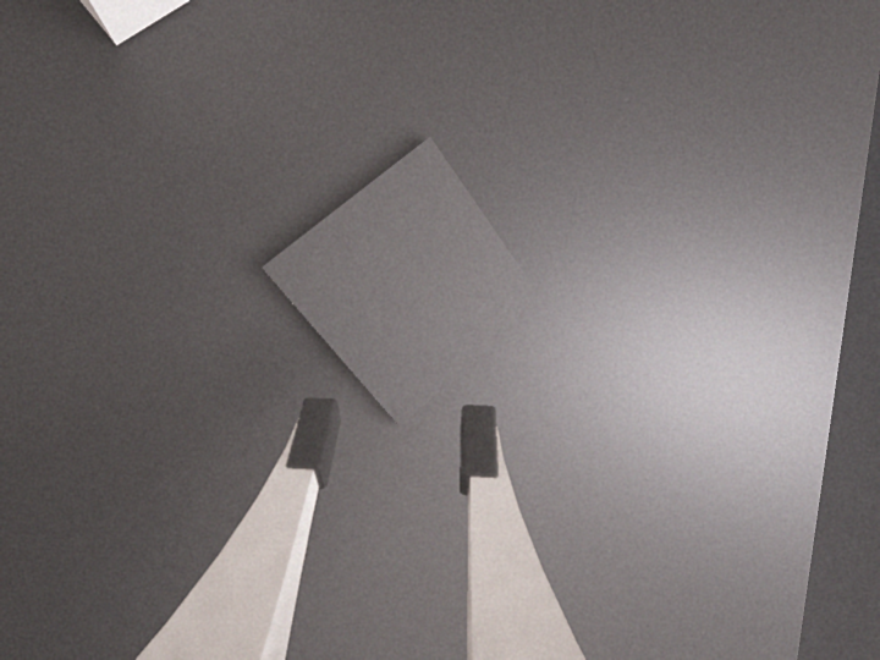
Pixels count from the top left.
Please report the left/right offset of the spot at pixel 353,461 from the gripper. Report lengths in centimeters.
Left 1.9 centimeters
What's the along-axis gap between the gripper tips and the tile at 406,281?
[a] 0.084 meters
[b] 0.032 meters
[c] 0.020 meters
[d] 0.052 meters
[d]
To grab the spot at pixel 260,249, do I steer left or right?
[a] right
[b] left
[b]
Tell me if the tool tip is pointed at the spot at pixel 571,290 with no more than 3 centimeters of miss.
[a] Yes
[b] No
[b]
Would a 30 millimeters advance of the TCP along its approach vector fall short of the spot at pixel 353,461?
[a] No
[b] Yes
[a]
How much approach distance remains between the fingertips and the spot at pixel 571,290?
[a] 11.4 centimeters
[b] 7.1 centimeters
[b]
